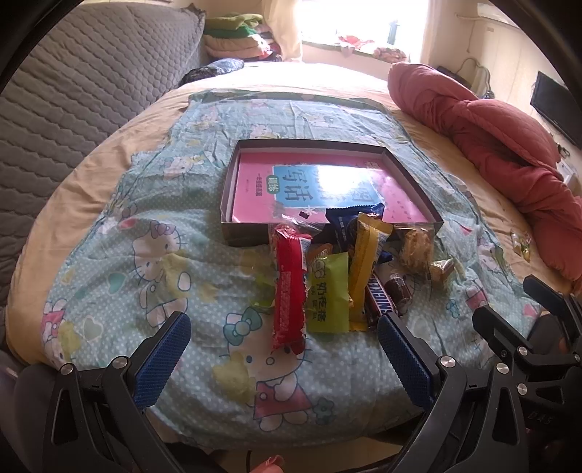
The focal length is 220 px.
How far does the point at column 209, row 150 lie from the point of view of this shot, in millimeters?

About 398 millimeters.

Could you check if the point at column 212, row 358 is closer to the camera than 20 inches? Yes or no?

Yes.

